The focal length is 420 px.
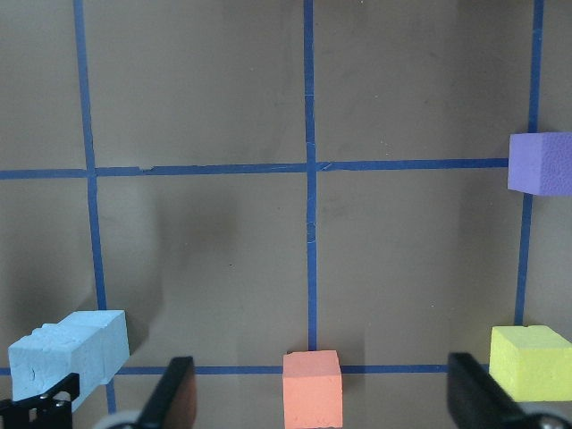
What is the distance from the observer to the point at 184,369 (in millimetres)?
135

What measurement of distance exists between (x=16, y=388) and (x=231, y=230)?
0.25m

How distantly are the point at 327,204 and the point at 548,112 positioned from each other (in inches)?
9.96

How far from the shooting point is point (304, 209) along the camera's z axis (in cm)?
46.3

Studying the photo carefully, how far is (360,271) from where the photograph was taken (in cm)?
47.2

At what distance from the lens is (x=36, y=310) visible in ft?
1.61

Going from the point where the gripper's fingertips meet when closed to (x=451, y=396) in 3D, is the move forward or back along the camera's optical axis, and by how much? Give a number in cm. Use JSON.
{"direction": "back", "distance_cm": 1.9}

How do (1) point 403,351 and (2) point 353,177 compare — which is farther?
(1) point 403,351

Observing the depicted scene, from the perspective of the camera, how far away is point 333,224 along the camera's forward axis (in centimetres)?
46.5

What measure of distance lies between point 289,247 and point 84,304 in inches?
9.87

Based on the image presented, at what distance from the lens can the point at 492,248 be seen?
1.522ft

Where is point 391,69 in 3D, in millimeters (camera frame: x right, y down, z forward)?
(109, -153, 438)

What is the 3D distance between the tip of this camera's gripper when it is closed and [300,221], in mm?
309

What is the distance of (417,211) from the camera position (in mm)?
460

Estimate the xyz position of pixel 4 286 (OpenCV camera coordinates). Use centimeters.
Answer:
(-33.4, 8.5, 48.7)

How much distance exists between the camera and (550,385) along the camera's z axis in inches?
16.59

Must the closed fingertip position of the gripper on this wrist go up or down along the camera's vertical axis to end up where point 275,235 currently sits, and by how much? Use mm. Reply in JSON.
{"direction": "up", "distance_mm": 34}

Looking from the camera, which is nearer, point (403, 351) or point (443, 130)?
point (443, 130)

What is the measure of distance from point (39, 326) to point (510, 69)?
60.4 centimetres

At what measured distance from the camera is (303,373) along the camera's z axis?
43.9 centimetres

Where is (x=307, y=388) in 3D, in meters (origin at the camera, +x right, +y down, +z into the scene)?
(0.020, 0.180, 0.430)

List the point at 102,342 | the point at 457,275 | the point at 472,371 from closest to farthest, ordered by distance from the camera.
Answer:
the point at 472,371 → the point at 102,342 → the point at 457,275

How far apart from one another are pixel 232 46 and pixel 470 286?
1.221ft

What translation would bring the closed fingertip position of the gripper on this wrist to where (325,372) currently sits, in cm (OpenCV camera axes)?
(2.8, 10.9, 27.8)

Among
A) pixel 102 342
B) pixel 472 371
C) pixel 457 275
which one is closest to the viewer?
pixel 472 371

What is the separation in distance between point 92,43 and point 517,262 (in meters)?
0.52

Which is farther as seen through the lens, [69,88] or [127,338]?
[127,338]
